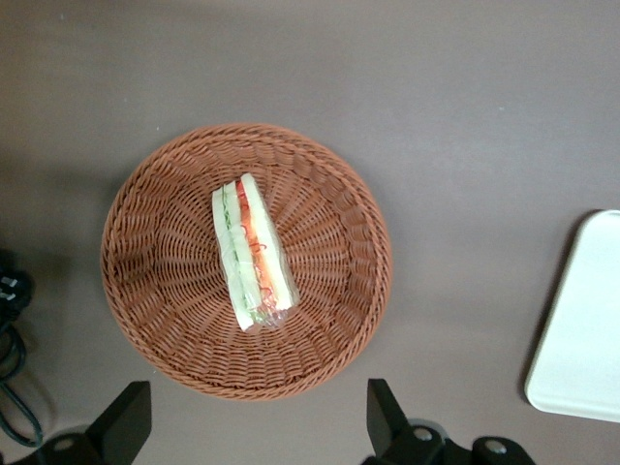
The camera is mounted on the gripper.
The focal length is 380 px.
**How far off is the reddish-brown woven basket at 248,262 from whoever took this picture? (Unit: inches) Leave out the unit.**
13.0

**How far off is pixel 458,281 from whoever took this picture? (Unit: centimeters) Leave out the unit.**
45.0

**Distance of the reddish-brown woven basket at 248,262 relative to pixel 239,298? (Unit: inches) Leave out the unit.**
1.3

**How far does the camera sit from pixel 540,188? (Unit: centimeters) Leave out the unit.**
42.8

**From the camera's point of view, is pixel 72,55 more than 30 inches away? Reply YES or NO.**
NO.

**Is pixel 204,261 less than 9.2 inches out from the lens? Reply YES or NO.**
NO.

